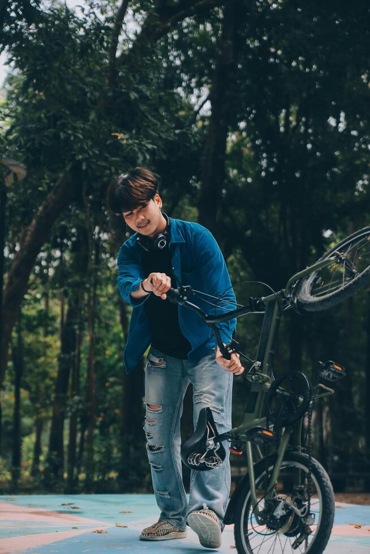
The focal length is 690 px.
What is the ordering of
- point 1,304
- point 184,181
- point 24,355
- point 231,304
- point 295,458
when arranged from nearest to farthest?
point 295,458
point 231,304
point 1,304
point 184,181
point 24,355

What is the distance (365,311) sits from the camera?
1755 centimetres

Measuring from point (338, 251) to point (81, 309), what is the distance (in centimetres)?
1226

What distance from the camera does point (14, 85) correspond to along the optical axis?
13992 mm

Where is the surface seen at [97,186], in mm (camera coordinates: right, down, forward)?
(-1353, -1397, 10734)

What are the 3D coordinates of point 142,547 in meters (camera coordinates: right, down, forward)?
(-0.22, 1.42, 3.64)

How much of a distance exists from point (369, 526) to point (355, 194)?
11.4 meters

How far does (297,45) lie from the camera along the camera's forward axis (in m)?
12.3

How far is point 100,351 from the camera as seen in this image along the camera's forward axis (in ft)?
63.2

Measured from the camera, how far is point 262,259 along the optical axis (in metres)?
15.3

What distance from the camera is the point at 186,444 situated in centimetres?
342

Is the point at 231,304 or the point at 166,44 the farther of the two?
the point at 166,44

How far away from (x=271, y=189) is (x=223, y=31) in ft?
11.7

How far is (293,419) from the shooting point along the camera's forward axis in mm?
3000

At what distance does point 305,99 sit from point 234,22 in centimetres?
215

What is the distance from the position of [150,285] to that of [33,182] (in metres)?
9.11

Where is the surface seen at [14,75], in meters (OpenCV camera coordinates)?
(-3.37, -3.98, 13.69)

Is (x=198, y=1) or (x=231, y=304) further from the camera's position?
(x=198, y=1)

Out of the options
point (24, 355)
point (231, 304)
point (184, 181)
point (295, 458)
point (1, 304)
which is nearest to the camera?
point (295, 458)

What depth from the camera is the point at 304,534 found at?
2979 millimetres

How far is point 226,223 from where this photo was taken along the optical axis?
15766mm

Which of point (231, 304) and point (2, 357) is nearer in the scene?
point (231, 304)

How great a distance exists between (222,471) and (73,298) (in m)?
11.4
